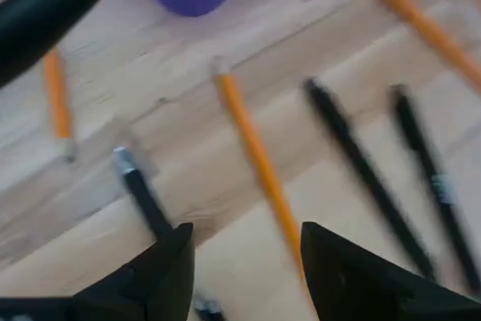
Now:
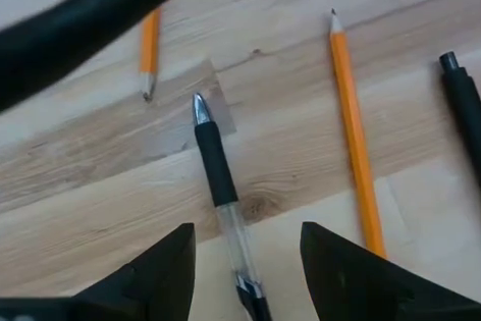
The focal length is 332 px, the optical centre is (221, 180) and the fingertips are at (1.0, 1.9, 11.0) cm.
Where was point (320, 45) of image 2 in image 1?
[211, 86]
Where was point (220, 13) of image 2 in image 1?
[121, 72]
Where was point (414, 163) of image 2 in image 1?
[307, 166]
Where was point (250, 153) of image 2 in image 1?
[176, 188]
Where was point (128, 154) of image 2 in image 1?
[63, 216]
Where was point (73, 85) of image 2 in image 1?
out of view
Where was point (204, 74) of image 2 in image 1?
[118, 128]
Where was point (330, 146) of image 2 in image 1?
[240, 167]
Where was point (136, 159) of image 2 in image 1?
[72, 218]
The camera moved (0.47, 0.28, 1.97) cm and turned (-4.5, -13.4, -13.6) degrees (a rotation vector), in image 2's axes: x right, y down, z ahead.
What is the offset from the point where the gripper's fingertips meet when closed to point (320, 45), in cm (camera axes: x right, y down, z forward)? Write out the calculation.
In image 1: (211, 86)
Lens distortion: small, but there's too little parallax to triangulate reliably
Depth ≈ 16.5 cm
Right of the camera = (x − centre x) × depth ÷ focal length = (320 − 221) × 16.5 ÷ 332 = 4.9 cm
Down from the camera = (y − centre y) × depth ÷ focal length = (45 − 180) × 16.5 ÷ 332 = -6.7 cm
From the fingertips = (right, down, depth) − fingertips = (4.9, -6.7, 16.5) − (1.0, 1.9, 11.0) = (3.9, -8.6, 5.5) cm
Would the fingertips close on that exact spot? no
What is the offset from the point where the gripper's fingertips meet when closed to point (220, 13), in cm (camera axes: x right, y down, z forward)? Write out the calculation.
In image 1: (121, 72)
Lens distortion: small
With the camera's turn undone = (121, 72) rotated by (4.5, 13.4, 13.6) degrees = (230, 35)
Parallax in y = 35 − 13 = 22 px
Pixels from centre = 35 − 180 = -145 px
Depth = (focal length × move down − pixels from centre × move ahead) ÷ parallax = (332 × 0.28 − (-145) × 1.97) ÷ 22 = (92.96 − (-285.65)) ÷ 22 = 378.61 ÷ 22 = 17.2 cm
Right of the camera = (x − centre x) × depth ÷ focal length = (220 − 221) × 17.2 ÷ 332 = -0.1 cm
Down from the camera = (y − centre y) × depth ÷ focal length = (13 − 180) × 17.2 ÷ 332 = -8.7 cm
From the fingertips = (right, down, depth) − fingertips = (-0.1, -8.7, 17.2) − (1.0, 1.9, 11.0) = (-1.1, -10.6, 6.2) cm
Would the fingertips close on that exact spot? no
